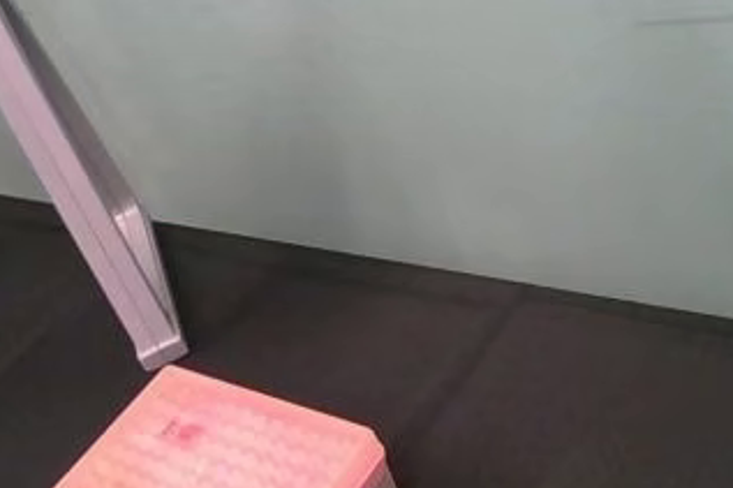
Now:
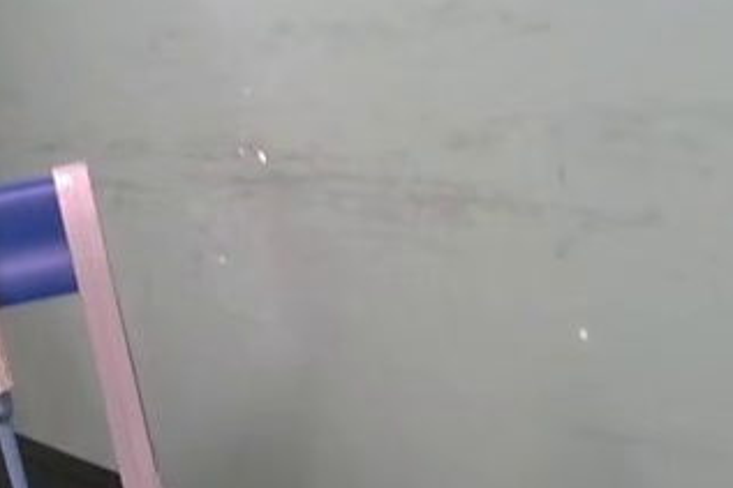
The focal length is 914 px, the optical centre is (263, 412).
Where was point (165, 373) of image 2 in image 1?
[154, 85]
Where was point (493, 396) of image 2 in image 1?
[533, 8]
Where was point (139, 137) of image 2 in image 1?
out of view
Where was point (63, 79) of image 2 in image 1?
out of view
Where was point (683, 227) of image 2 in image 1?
out of view
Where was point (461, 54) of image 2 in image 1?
out of view
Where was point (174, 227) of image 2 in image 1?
out of view
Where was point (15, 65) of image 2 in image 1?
out of view
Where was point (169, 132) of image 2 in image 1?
out of view
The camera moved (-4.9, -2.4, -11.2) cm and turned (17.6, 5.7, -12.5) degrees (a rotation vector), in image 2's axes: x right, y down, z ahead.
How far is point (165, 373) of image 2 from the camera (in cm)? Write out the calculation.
In image 1: (154, 85)
Lens distortion: small
Without the rotation = (154, 85) rotated by (-17.6, -5.7, 12.5) degrees = (111, 350)
Disparity in x = 111 − 165 = -54 px
Pixels from centre = 111 − 263 = -152 px
Depth = (focal length × move right − pixels from centre × move ahead) ÷ disparity = (914 × (-4.9) − (-152) × (-11.2)) ÷ (-54) = (-4478.6 − 1702.4) ÷ (-54) = -6181 ÷ (-54) = 114.5 cm
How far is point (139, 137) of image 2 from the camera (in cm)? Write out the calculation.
In image 1: out of view, so can't triangulate
Estimated depth ≈ 97.7 cm
